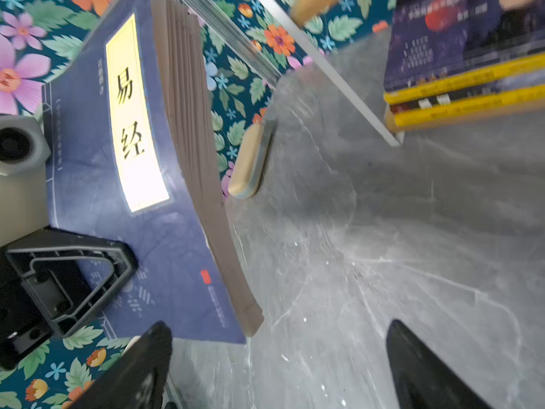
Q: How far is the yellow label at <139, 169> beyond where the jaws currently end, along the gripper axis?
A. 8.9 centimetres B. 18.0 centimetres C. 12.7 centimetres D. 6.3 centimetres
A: D. 6.3 centimetres
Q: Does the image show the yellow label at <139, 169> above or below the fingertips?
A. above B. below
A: A. above
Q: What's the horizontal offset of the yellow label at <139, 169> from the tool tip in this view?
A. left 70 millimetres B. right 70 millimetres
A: A. left 70 millimetres
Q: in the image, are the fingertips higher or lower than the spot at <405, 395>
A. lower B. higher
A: B. higher
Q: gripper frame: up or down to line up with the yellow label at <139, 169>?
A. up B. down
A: A. up
